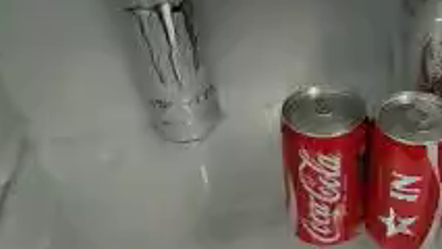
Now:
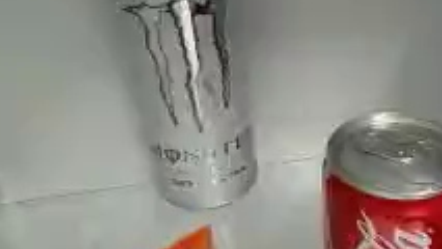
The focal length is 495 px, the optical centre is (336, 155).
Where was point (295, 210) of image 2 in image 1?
[252, 143]
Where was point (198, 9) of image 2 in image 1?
[174, 8]
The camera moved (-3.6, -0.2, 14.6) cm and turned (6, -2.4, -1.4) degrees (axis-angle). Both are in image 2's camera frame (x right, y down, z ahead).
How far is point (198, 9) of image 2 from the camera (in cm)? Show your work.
Match in image 1: (174, 8)
Lens distortion: small
Corrected for the turn = (174, 8) rotated by (-6, 2.4, 1.4) degrees = (203, 61)
Disparity in y = 61 - 9 = 52 px
Pixels from centre = 61 - 155 = -94 px
Depth = (focal length * move down - pixels from centre * move ahead) / disparity = (495 * (-0.2) - (-94) * 14.6) / 52 = (-99 - (-1372.4)) / 52 = 1273.4 / 52 = 24.5 cm
